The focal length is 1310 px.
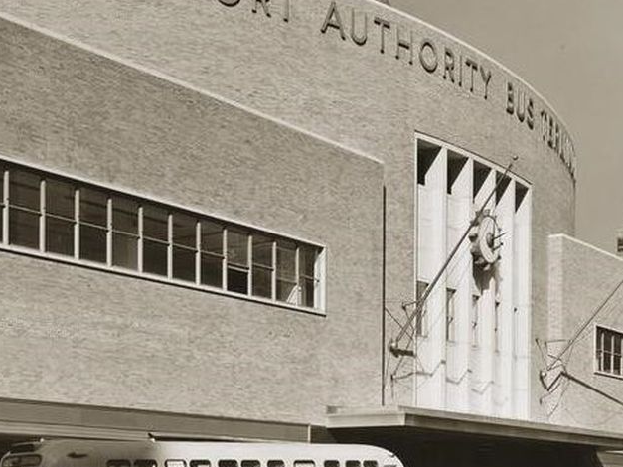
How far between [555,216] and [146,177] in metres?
25.7

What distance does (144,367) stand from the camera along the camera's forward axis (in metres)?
29.0

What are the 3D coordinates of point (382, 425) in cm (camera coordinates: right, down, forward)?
(184, 502, 3417)

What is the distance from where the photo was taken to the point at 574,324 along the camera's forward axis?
50609 millimetres

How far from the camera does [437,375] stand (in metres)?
41.1

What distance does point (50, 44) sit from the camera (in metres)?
27.2

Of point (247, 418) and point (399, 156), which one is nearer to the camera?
point (247, 418)

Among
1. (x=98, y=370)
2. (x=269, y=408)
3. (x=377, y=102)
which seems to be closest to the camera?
(x=98, y=370)

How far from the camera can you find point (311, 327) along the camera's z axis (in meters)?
34.7

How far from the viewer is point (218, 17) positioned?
116ft

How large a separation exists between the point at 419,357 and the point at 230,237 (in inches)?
412

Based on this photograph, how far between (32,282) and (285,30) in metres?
13.5

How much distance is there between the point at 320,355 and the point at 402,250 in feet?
20.4

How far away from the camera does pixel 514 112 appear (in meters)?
46.0

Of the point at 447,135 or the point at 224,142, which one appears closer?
the point at 224,142

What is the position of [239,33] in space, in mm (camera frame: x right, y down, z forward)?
(-1952, -5462, 35718)

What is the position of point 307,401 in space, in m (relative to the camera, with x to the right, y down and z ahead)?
(-0.11, 4.45, 34.53)

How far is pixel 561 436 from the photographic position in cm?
4319

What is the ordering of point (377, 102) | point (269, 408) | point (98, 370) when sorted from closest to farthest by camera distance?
point (98, 370) < point (269, 408) < point (377, 102)

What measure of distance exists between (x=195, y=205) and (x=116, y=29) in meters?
5.60

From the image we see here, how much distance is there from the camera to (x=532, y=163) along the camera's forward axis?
48.0 metres

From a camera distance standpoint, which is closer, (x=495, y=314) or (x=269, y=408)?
(x=269, y=408)

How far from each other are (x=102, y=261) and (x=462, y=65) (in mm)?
18561
